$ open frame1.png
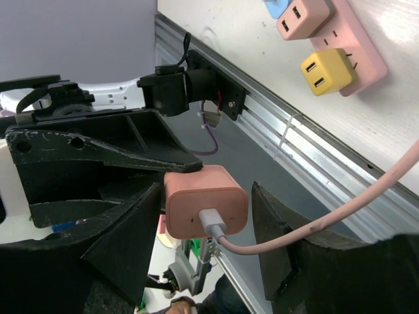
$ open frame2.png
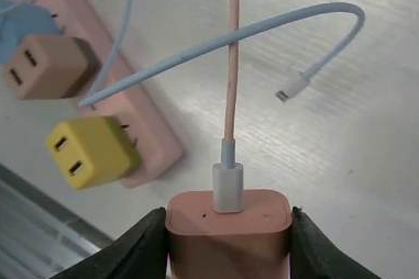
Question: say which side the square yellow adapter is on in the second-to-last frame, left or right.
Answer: Right

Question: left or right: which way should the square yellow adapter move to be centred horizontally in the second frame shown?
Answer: Right

